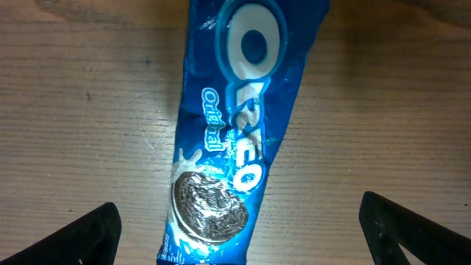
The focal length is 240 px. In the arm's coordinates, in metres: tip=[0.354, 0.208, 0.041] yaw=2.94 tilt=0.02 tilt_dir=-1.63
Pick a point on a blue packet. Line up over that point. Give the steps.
Blue packet: pixel (252, 35)
Spot straight below the gripper: (233, 182)
Gap right in the image: about 0.008 m
Gap up in the image: about 0.068 m
Image right, in the arm's axes = (cos(yaw), sin(yaw)) = (cos(2.94), sin(2.94)) = (-0.980, 0.200)
Image up, in the arm's axes = (-sin(yaw), cos(yaw)) = (-0.200, -0.980)
Move = gap right * image right + gap up * image up = 0.008 * (-0.980, 0.200) + 0.068 * (-0.200, -0.980) = (-0.021, -0.065) m
New position = tip + move = (0.354, 0.208) + (-0.021, -0.065) = (0.333, 0.143) m
Length of the move = sqrt((-0.021)^2 + (-0.065)^2) = 0.068 m
Lined up to begin with (within 0.02 m)? 0.068 >= 0.02, so no
